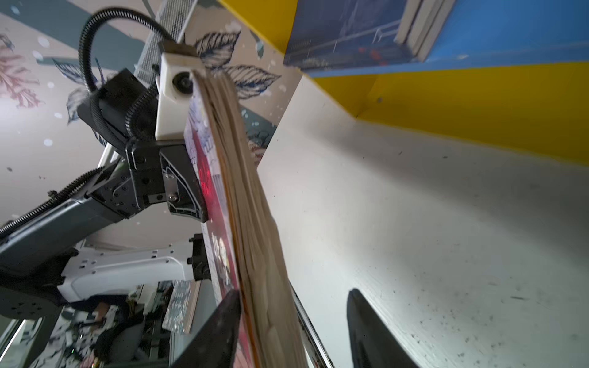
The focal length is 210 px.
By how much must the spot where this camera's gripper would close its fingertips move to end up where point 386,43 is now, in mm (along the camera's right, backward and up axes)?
(69, -57, 145)

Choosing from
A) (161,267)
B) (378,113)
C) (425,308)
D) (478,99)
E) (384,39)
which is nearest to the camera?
(384,39)

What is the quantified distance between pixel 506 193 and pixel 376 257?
0.150 meters

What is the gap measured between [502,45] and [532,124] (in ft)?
0.443

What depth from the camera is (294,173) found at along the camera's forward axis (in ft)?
1.642

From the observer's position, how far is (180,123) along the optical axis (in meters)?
0.198

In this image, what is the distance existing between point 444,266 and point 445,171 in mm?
104

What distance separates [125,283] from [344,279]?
1.243 feet

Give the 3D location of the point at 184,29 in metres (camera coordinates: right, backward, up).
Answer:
(-0.258, -0.487, 0.333)

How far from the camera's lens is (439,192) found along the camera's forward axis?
0.818 ft

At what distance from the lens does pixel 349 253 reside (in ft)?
1.032

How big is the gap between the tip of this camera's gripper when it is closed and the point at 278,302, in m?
0.006

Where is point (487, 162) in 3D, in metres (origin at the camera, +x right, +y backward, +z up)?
(0.210, -0.224, 0.019)

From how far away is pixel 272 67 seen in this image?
0.663 m

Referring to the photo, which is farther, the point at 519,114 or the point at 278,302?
the point at 519,114

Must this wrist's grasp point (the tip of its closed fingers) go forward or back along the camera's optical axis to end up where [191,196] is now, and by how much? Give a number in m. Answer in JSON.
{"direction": "forward", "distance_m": 0.074}

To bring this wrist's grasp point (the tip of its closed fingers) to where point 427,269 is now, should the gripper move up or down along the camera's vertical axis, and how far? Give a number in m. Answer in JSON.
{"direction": "down", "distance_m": 0.042}

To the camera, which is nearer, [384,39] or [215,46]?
[384,39]

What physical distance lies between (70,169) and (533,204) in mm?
875

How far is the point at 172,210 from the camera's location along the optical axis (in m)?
0.207

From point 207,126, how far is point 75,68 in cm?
64.8

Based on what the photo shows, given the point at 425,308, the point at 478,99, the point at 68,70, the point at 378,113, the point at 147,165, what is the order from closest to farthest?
1. the point at 147,165
2. the point at 425,308
3. the point at 478,99
4. the point at 378,113
5. the point at 68,70

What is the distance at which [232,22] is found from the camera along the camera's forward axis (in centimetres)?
57.8

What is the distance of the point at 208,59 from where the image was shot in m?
0.585

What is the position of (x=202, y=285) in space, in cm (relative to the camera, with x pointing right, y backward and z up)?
(-31.0, -70.7, -33.3)

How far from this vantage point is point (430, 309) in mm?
217

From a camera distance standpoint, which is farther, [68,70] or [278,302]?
[68,70]
